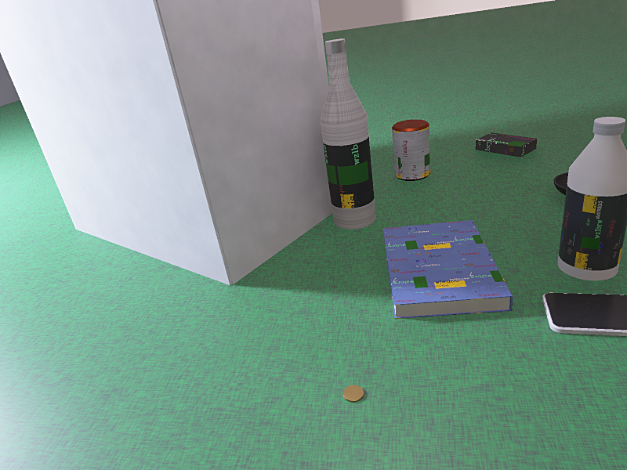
[request] Say the depth of the bottle @ (346, 146). Answer in cm.
[reply] 72.8
[request] Give me the range from the camera to the can @ (411, 150). Answer in cm.
[reply] 91.5
[request] please estimate depth for the box @ (506, 144)
Answer in cm.
[reply] 99.4
[request] How far from the camera would you say the spot at pixel (193, 135) is (cm)?
[reply] 58.8
[request] From where the camera is, is the spot at pixel (393, 353) the more distant one compared to the spot at pixel (394, 114)?
[reply] Nope.
[request] So how far away from us is the spot at pixel (264, 432) in this picture (cm)?
[reply] 44.7
[request] Estimate, in the real 3D scene, the distance from the can @ (411, 150) to the box @ (506, 144). Answer in cm.
[reply] 23.7
[request] Distance of the spot at pixel (292, 189) from the lens (cm)?
[reply] 76.2
